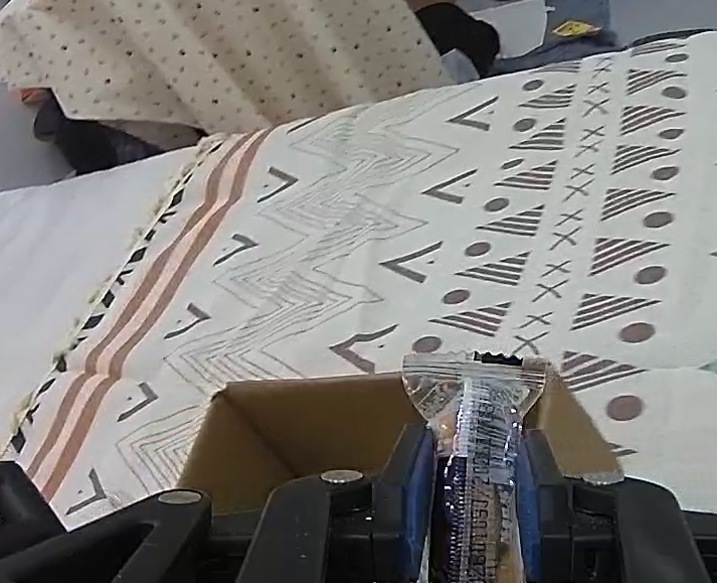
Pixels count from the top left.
far object pixel (700, 346) vs pixel (248, 292):
Pixel (248, 292).
pixel (148, 198) z-depth:
78.7 centimetres.
camera depth of pixel (553, 55):
152.4 centimetres.
pixel (315, 237)-pixel (258, 4) closer to camera:
Pixel (315, 237).
